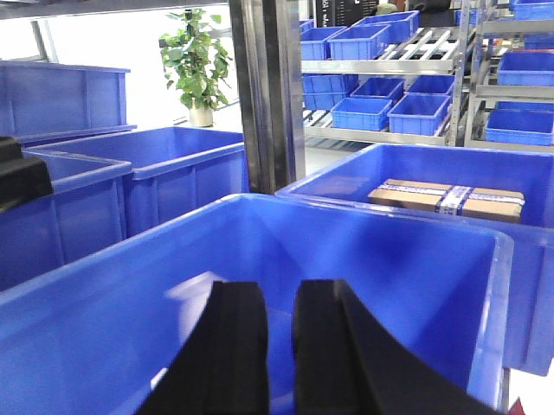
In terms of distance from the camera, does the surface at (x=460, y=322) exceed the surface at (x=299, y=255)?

Nope

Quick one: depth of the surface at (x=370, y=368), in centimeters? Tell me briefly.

Looks like 8 cm.

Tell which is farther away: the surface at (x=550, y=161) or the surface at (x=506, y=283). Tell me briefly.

My answer is the surface at (x=550, y=161).

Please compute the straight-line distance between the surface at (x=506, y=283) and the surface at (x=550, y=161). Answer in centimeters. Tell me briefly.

Close to 58 cm.

